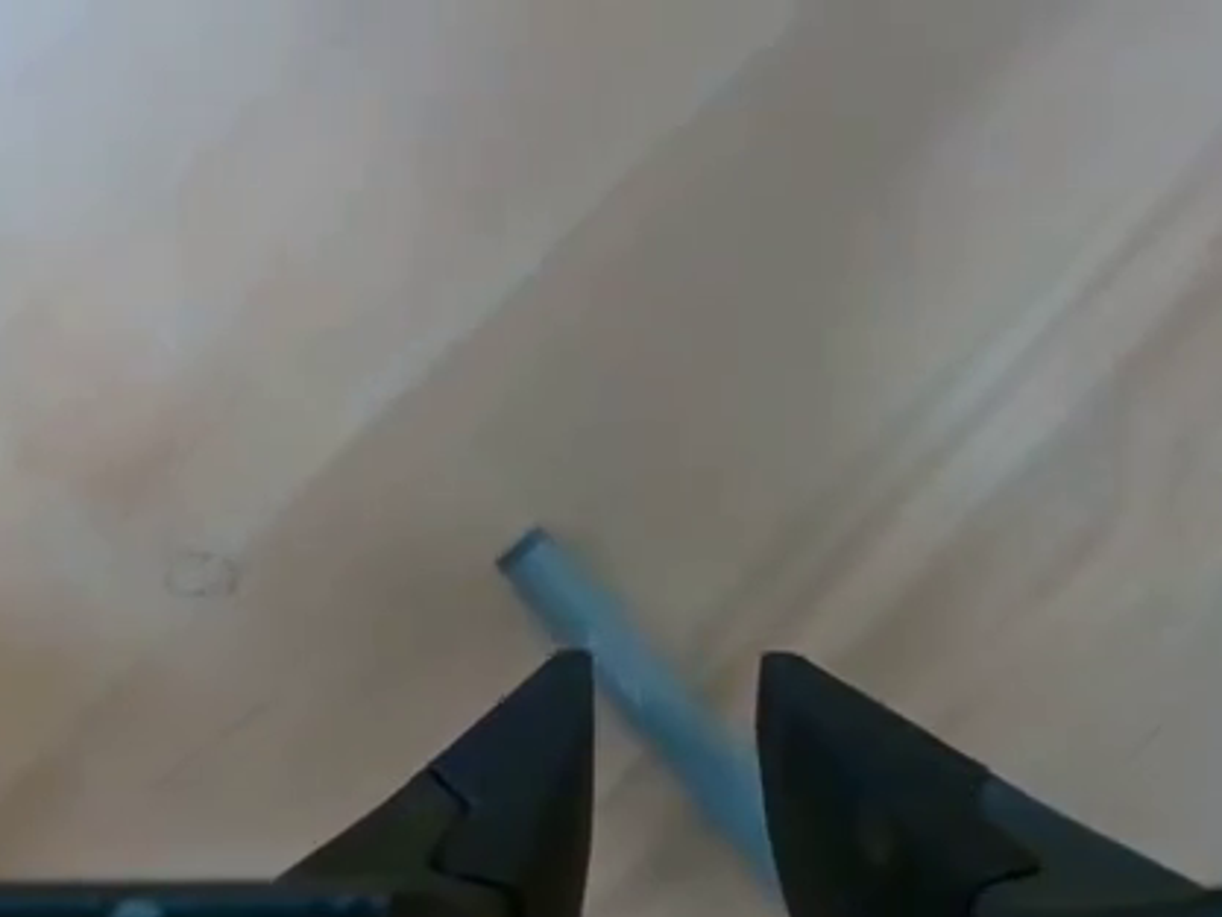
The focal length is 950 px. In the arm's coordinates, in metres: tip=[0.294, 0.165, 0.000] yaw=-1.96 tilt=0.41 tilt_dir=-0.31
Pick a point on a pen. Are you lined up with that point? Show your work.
Pen: at (596, 622)
Going straight down, the gripper lands at: (686, 687)
Error right in the picture ≈ -0.011 m
Error up in the picture ≈ 0.008 m
Picture right, in the arm's axes = (cos(yaw), sin(yaw)) = (cos(-1.96), sin(-1.96)) = (-0.379, -0.925)
Picture up, in the arm's axes = (-sin(yaw), cos(yaw)) = (0.925, -0.379)
Move = error right × picture right + error up × picture up = -0.011 × (-0.379, -0.925) + 0.008 × (0.925, -0.379) = (0.012, 0.007) m
New position = tip + move = (0.294, 0.165) + (0.012, 0.007) = (0.306, 0.172) m
Length of the move = √(0.012² + 0.007²) = 0.014 m
Lined up (within 0.02 m)? 0.014 < 0.02, so yes
